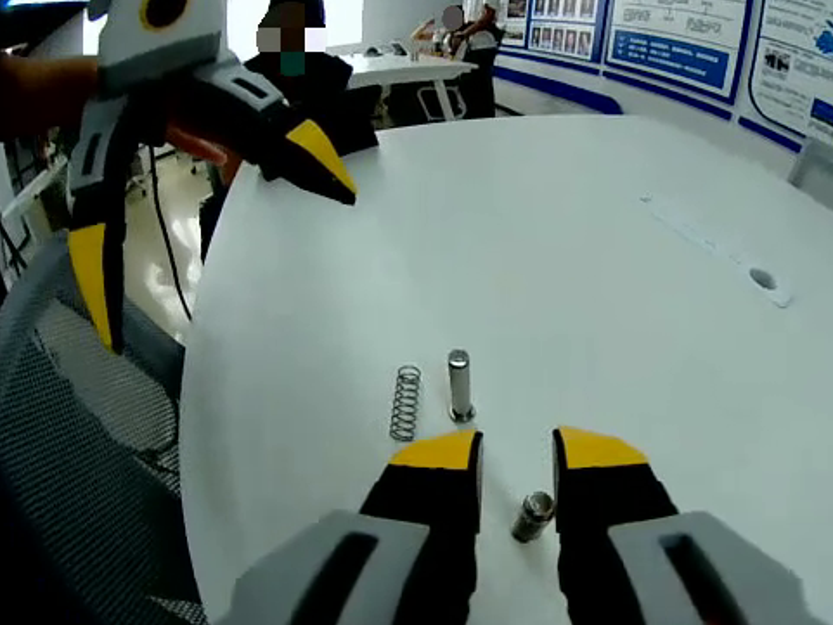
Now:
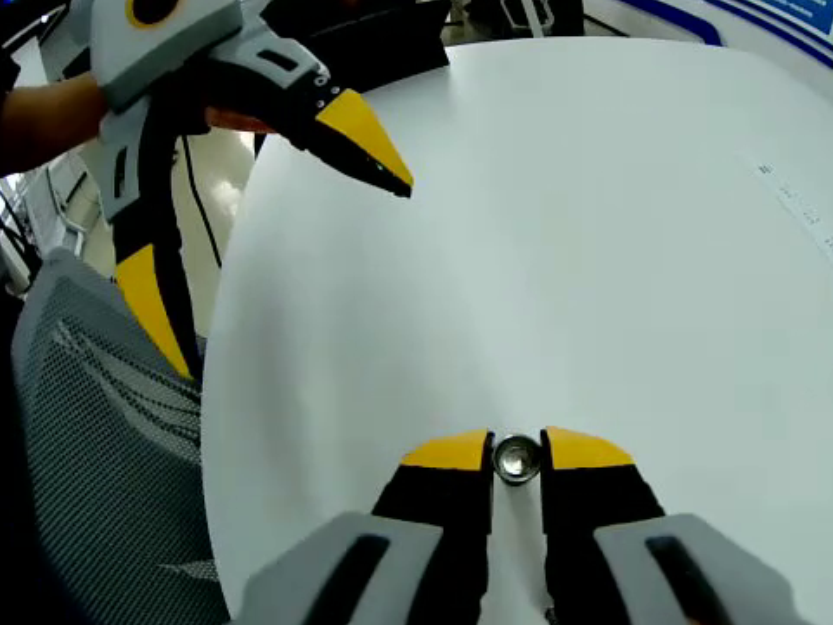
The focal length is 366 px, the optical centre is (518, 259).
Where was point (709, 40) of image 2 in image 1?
[608, 112]
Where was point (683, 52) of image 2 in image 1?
[581, 122]
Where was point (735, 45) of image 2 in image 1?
[632, 113]
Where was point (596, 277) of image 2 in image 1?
[507, 278]
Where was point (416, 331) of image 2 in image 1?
[371, 322]
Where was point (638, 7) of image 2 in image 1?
[544, 92]
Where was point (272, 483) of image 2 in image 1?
[249, 449]
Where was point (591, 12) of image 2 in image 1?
[501, 101]
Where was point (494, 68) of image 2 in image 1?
[418, 146]
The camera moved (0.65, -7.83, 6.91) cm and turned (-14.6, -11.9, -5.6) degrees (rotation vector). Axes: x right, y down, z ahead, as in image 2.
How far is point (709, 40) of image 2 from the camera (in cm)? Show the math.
In image 1: (608, 112)
Lens distortion: too large to triangulate
Depth ≈ 207.9 cm
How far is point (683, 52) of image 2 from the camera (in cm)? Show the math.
In image 1: (581, 122)
Lens distortion: too large to triangulate
Depth ≈ 64.4 cm
